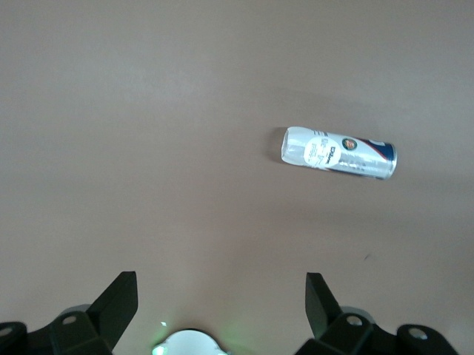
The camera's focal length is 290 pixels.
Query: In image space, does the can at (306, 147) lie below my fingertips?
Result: No.
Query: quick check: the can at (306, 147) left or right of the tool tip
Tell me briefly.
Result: Should be right.
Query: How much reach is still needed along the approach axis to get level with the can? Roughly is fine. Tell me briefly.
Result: 38 cm along the approach axis.
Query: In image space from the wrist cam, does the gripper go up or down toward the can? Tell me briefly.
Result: Up, in its own frame.
